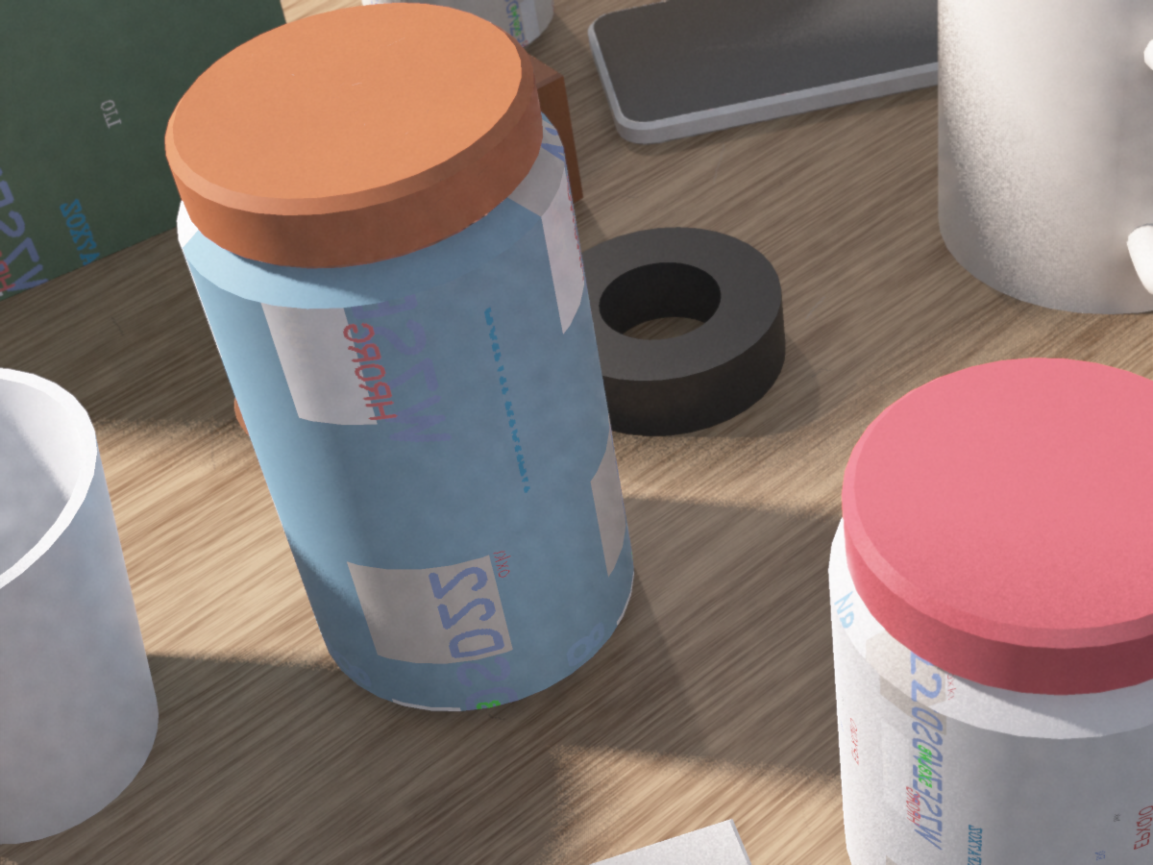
**Where along the depth axis is the phone at (756, 61), counting from the camera?
A) 0.557 meters
B) 0.273 meters**
A)

**What is the depth value of the jar at (410, 345)?
A) 0.515 meters
B) 0.315 meters**
B)

**For my depth test, please say which of the surface at (478, 246) and the surface at (573, 152) is the farther object.
A) the surface at (573, 152)
B) the surface at (478, 246)**
A)

**Quick one: depth of the surface at (252, 747)?
A) 0.993 meters
B) 0.392 meters
C) 0.624 meters
D) 1.579 meters**
B)

**How far away does the surface at (1124, 94) sit from the point where this was shot?
A) 0.414 meters
B) 0.103 meters
C) 0.051 meters
D) 0.206 meters**
A)

**Estimate how far the phone at (756, 61) lies from the jar at (410, 345) in the physical scene.
A) 0.276 meters
B) 0.468 meters
C) 0.792 meters**
A)

**What depth does the camera see the surface at (1099, 232) at?
A) 0.234 meters
B) 0.442 meters
C) 0.124 meters**
B)

